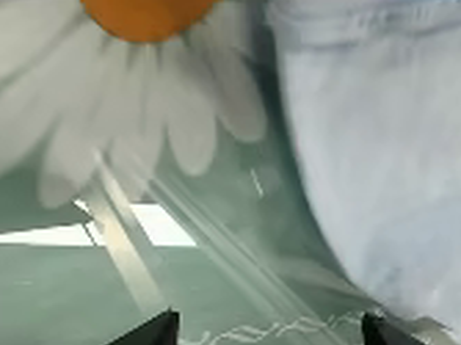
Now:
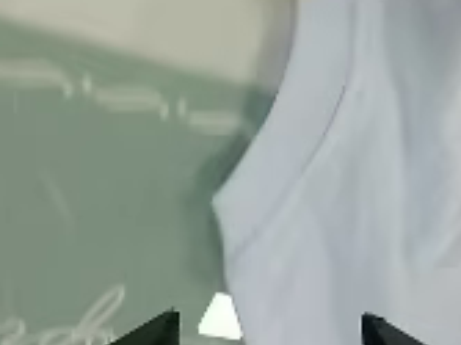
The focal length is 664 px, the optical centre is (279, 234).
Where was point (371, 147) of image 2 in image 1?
out of view
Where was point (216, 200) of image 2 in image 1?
out of view
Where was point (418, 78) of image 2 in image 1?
out of view
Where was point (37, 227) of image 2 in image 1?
out of view
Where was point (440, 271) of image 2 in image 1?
out of view
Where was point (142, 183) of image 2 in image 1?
out of view
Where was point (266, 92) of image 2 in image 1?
out of view
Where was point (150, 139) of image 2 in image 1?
out of view
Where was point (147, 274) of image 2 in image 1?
out of view
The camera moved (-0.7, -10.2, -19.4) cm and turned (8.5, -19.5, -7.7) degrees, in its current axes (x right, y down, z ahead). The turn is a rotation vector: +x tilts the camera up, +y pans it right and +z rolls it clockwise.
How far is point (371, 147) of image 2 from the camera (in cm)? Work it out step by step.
Same point in image 1: out of view, so can't triangulate
Depth ≈ 27.8 cm
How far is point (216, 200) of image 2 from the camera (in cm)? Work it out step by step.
Same point in image 1: out of view, so can't triangulate
Depth ≈ 26.5 cm
